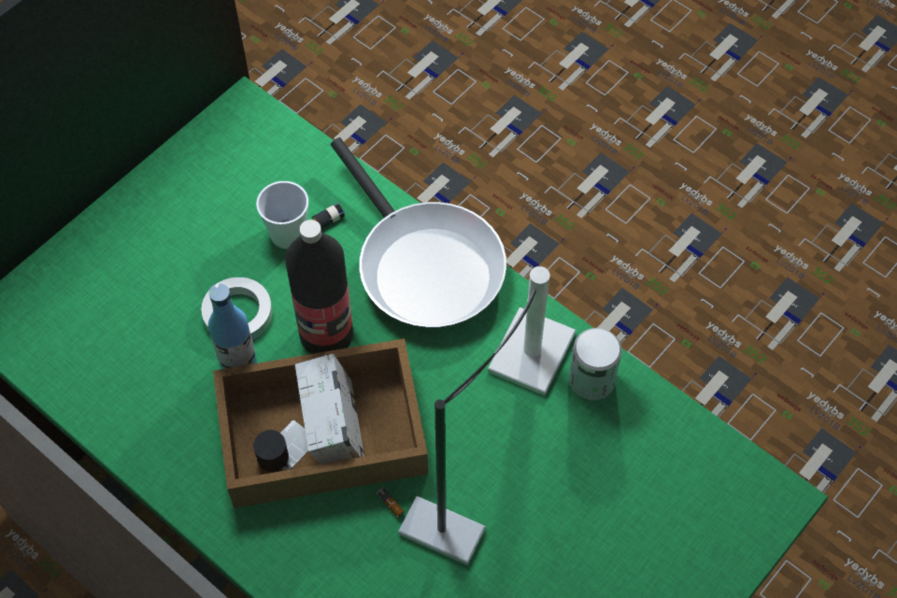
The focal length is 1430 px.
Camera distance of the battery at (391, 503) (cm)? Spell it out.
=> Two hundred fifteen centimetres
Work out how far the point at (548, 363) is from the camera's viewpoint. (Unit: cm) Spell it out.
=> Two hundred twenty-seven centimetres
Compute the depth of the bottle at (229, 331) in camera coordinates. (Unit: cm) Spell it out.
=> Two hundred fourteen centimetres
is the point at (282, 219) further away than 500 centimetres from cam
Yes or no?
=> No
